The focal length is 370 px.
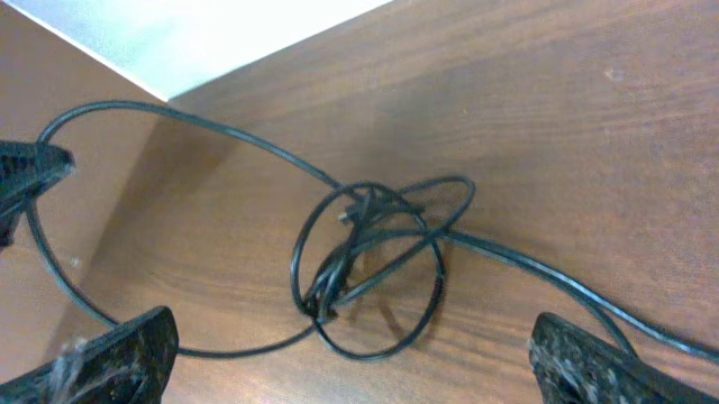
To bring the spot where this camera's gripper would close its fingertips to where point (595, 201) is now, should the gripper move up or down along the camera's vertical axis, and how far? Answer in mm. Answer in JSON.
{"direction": "up", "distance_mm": 34}

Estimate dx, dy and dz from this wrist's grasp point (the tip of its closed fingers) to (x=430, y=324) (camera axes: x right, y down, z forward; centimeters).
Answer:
(5.6, 5.8, 17.7)

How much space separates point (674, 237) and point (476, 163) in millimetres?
137

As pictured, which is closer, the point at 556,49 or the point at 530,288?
the point at 530,288

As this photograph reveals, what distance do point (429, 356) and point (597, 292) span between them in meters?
0.117

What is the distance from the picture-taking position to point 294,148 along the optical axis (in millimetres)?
471

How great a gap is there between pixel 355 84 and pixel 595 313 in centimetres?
34.6

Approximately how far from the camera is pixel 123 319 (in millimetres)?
573

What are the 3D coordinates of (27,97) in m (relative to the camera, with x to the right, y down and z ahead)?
(-0.620, -0.195, 0.681)

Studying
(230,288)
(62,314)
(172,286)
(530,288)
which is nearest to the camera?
(530,288)

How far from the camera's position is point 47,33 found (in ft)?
2.327

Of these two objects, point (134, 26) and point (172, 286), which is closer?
point (172, 286)

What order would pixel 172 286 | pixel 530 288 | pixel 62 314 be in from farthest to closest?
pixel 62 314, pixel 172 286, pixel 530 288

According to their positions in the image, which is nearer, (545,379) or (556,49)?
(545,379)

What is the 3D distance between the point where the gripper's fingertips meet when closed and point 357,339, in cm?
22.4

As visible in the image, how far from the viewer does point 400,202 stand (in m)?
0.329

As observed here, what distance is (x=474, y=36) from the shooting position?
0.362 m

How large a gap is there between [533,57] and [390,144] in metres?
0.147

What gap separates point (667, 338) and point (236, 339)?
367mm

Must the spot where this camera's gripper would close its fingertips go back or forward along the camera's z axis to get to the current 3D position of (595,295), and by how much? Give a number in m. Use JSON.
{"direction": "forward", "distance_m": 0.122}

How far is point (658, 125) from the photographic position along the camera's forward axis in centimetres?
23.4

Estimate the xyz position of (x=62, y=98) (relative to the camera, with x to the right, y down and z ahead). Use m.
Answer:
(-0.591, -0.206, 0.725)

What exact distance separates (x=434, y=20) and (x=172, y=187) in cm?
52.2

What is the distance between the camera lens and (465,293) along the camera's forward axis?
26.6 cm

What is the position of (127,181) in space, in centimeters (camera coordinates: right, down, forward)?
(-51.6, -4.3, 81.7)

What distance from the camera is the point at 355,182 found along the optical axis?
37.0 centimetres

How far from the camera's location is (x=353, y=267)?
336 millimetres
